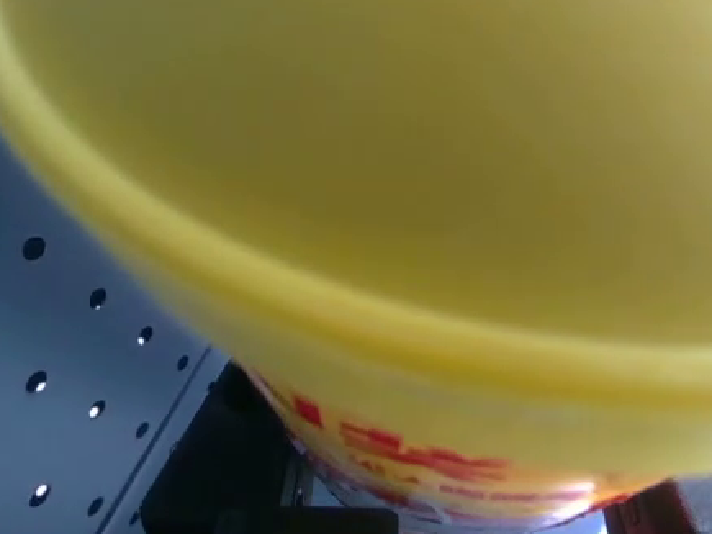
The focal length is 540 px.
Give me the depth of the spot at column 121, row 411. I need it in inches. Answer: About 6.4 inches
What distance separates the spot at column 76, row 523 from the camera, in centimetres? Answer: About 15.9 centimetres
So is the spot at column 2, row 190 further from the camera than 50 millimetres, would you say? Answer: Yes
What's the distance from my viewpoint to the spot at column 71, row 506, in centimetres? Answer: About 15.5 centimetres
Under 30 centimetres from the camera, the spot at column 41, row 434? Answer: Yes
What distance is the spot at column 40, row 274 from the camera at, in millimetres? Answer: About 123 millimetres
